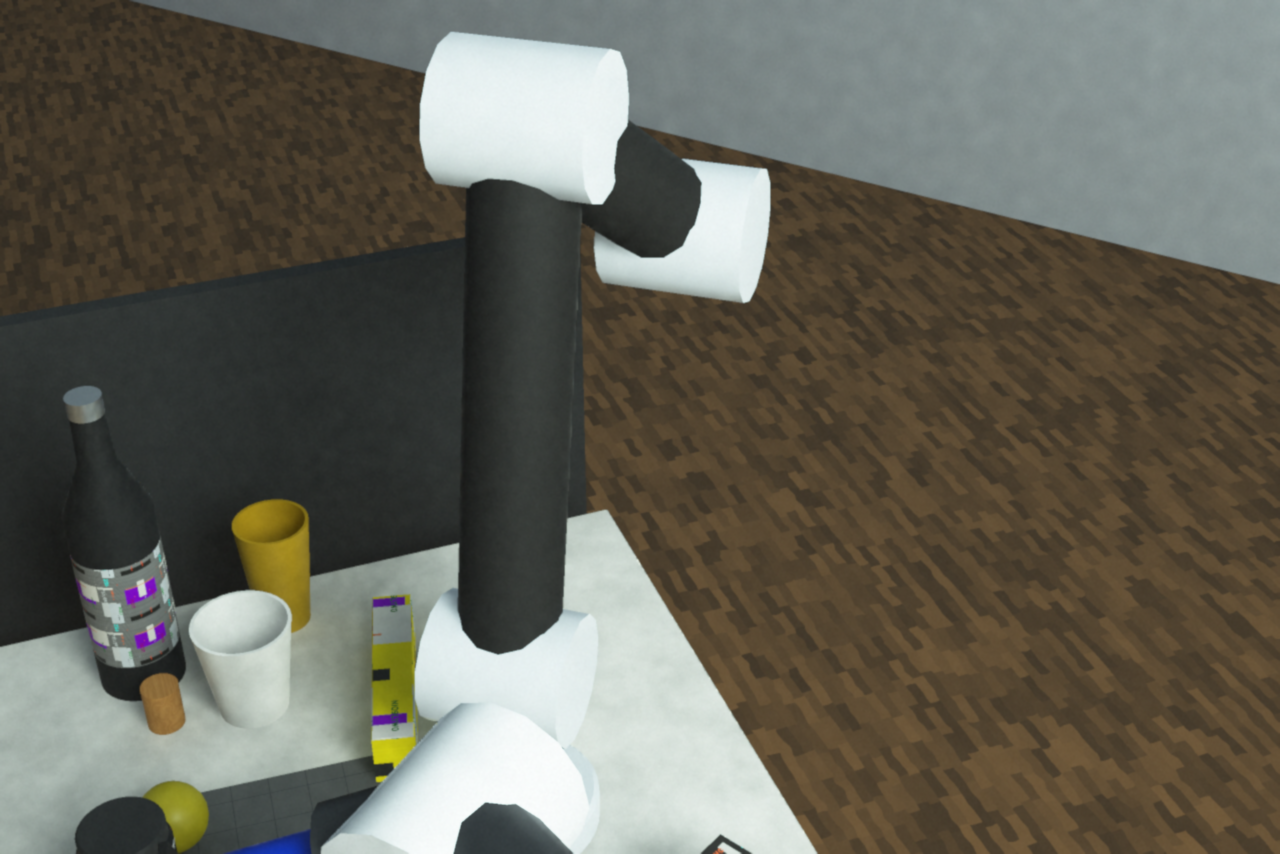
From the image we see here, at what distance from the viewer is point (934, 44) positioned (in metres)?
3.725

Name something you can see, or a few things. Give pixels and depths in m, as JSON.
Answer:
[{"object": "cylinder", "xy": [162, 704], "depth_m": 1.439}, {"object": "box", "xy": [393, 682], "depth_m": 1.436}]

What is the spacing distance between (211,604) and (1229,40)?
2.653 m

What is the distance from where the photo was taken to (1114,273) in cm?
360.9

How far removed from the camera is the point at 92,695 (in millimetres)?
1499

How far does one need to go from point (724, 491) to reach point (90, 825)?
72.64 inches

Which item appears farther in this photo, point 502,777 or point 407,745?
point 407,745

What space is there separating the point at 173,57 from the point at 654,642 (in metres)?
3.590

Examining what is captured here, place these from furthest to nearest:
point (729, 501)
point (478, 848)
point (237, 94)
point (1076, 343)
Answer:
point (237, 94) > point (1076, 343) > point (729, 501) > point (478, 848)

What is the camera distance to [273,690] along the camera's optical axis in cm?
144.7

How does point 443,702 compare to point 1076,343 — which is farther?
point 1076,343

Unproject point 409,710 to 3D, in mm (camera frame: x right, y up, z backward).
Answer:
(-195, -240, -1407)

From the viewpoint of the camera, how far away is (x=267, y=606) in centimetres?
147.2

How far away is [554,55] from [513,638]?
42.7 centimetres

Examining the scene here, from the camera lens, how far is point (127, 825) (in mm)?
1187

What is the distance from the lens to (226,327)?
62.03 inches

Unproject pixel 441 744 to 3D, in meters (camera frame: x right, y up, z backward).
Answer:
(-0.109, -0.175, -0.916)

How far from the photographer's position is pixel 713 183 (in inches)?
48.69
